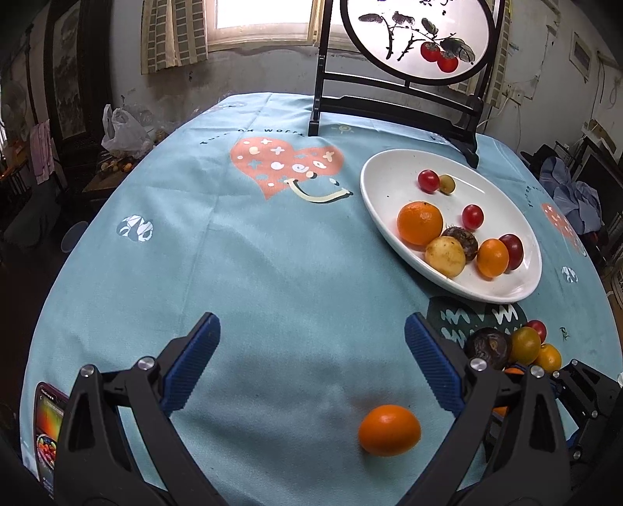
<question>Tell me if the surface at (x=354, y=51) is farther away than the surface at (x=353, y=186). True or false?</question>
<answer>True</answer>
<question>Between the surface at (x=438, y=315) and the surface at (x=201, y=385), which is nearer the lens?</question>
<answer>The surface at (x=201, y=385), it seems.</answer>
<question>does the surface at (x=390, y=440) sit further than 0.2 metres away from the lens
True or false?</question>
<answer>False</answer>
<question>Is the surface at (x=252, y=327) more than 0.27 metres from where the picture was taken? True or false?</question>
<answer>False</answer>
